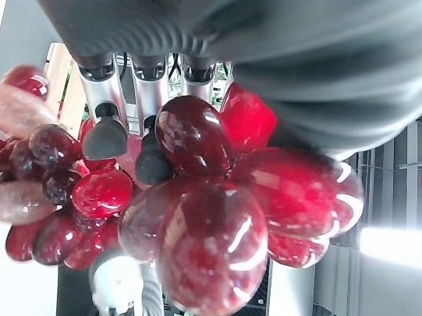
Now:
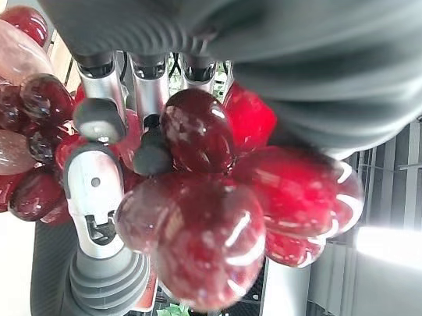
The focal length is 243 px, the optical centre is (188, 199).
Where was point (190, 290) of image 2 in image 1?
moved
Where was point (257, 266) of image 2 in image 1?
moved
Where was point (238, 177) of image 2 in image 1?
on the gripper
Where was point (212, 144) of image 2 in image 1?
moved
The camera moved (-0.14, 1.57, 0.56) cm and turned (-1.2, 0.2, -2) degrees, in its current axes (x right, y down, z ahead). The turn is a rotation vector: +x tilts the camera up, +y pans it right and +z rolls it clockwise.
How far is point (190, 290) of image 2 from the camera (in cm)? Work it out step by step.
Same point in image 1: it moved, so can't triangulate
Depth ≈ 5.7 cm
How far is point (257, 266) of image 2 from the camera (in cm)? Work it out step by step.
Same point in image 1: it moved, so can't triangulate
Depth ≈ 6.2 cm
